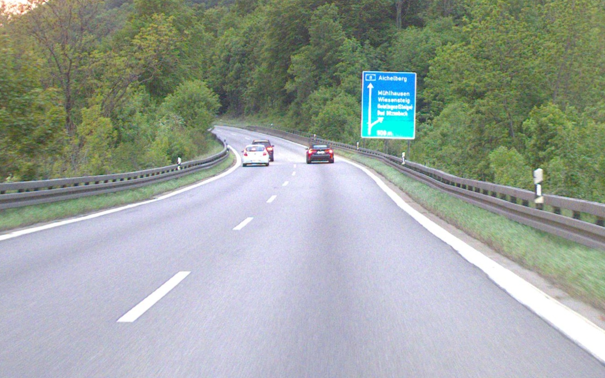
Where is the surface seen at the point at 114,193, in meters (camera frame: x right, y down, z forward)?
(-5.44, 0.13, 46.14)

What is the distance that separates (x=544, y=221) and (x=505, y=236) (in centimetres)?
75

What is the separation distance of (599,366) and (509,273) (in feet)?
27.8

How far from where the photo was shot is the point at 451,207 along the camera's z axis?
3933cm

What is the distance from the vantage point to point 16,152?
1850 inches

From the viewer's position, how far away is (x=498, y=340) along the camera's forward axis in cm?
1284

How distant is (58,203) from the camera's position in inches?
1498

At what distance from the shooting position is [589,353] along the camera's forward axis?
472 inches

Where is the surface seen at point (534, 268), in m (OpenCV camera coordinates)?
(3.06, 1.04, 20.87)

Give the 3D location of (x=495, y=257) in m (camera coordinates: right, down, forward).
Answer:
(2.76, 0.98, 22.71)

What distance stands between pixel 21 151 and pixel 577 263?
30.7 metres

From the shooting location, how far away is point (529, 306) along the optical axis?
15732 millimetres

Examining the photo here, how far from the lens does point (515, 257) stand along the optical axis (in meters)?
22.9

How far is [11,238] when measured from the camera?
26.7 m

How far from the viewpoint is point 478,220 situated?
105ft
